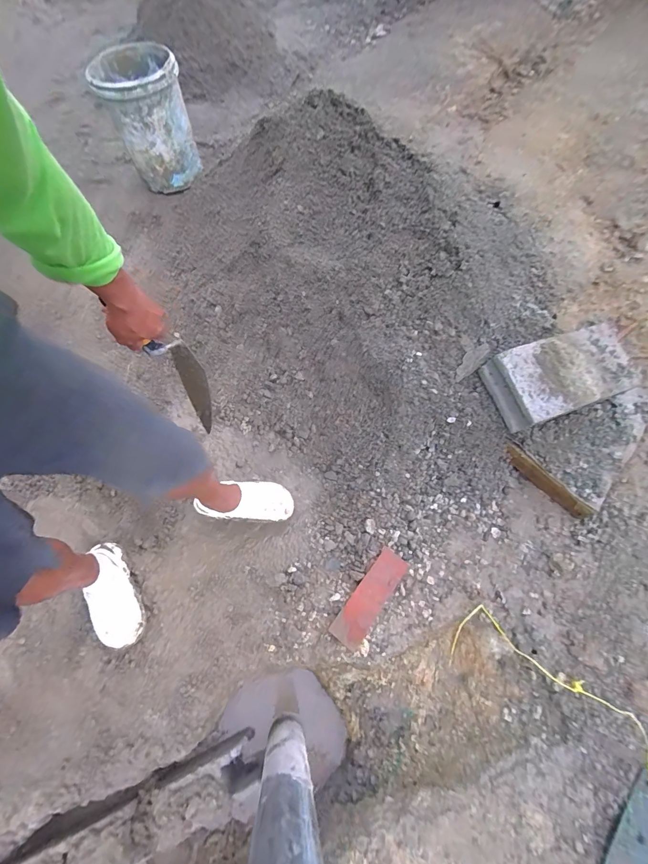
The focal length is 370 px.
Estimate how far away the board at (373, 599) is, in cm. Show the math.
Opposite edges: (398, 556), (340, 643)
Real size ≈ 26.3 cm
Size in pixels = √((398 − 340)² + (643 − 556)²) = 105 px
Distance = focal length × real size / size in pixels = 370 × 26.3 / 105 = 92.7 cm
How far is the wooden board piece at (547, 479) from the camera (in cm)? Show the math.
Opposite edges: (505, 446), (590, 516)
Real size ≈ 31.3 cm
Size in pixels = √((590 − 505)² + (516 − 446)²) = 110 px
Distance = focal length × real size / size in pixels = 370 × 31.3 / 110 = 105.3 cm
